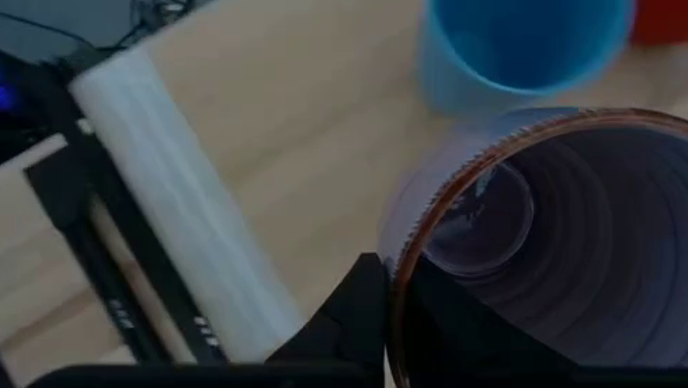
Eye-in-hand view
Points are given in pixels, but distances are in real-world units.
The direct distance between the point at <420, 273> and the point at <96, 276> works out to 394 mm.
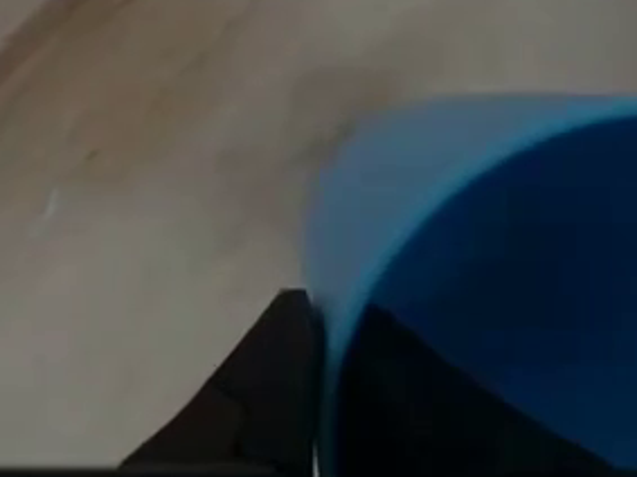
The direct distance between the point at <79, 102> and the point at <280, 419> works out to 131 mm.
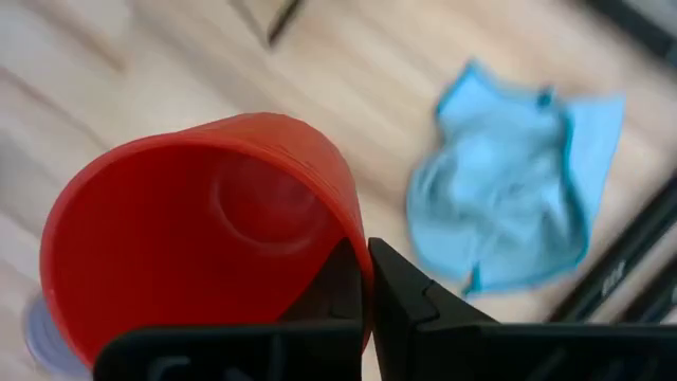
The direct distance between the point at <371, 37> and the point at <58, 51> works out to 341 mm.
